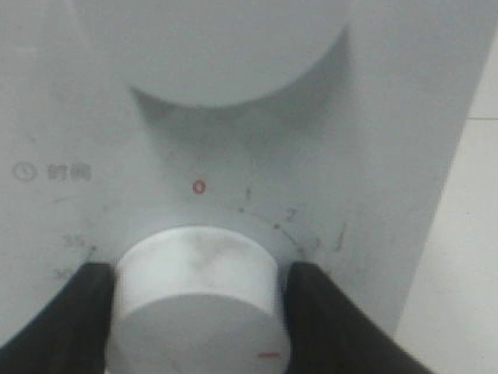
- tool tip to the timer knob at pixel (x=196, y=342): 13 millimetres
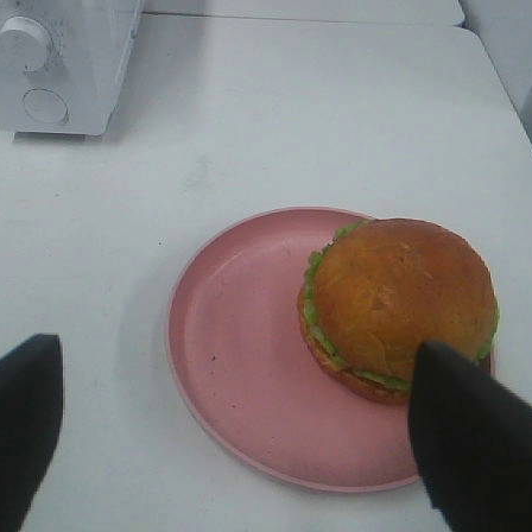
- tool tip to the round pink plate at pixel (x=233, y=342): 272 millimetres
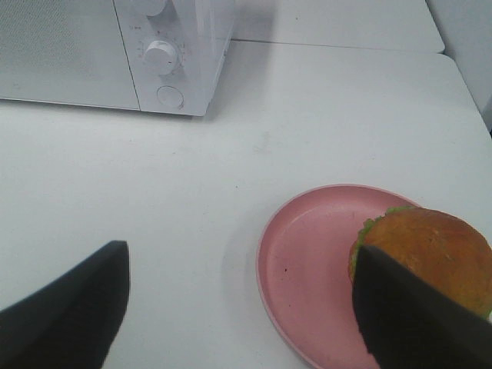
- tool tip to the burger at pixel (x=438, y=246): 228 millimetres
